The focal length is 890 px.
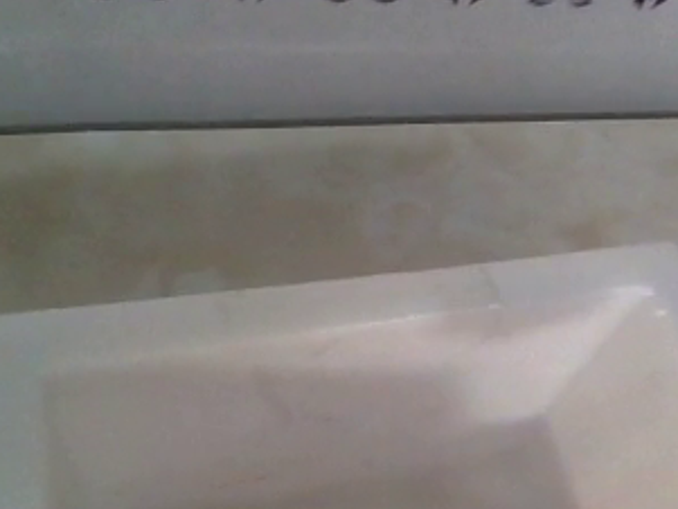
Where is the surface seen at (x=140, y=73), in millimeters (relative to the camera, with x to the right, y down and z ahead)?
(-54, -50, 251)

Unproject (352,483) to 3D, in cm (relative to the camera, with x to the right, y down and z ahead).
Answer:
(0.3, 5.2, 20.0)

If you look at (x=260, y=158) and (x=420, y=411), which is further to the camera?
(x=260, y=158)

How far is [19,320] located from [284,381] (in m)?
0.04

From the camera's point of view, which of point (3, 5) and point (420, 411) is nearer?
point (420, 411)

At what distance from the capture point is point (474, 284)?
147mm

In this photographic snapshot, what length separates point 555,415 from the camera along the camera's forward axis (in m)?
0.19

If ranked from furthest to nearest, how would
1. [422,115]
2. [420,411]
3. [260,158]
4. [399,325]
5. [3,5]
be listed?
1. [422,115]
2. [260,158]
3. [3,5]
4. [420,411]
5. [399,325]

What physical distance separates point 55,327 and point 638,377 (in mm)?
99

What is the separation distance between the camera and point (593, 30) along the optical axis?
0.27m

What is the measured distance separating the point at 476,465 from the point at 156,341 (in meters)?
0.10

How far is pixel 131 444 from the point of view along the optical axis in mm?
151

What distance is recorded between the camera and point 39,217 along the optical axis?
234mm

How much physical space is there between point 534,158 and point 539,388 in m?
0.11

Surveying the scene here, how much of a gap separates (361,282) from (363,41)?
13.0 centimetres

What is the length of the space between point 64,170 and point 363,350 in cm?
12.9

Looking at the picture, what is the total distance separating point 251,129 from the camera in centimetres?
26.0

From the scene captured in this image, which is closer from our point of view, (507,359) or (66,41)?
(507,359)

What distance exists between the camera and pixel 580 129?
0.913 feet

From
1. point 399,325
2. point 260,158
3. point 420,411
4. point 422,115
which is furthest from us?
point 422,115

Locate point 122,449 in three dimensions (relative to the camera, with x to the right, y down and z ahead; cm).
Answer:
(-3.6, 3.3, 15.1)

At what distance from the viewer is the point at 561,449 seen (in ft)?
0.61

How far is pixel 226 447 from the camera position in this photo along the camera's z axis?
0.16 meters
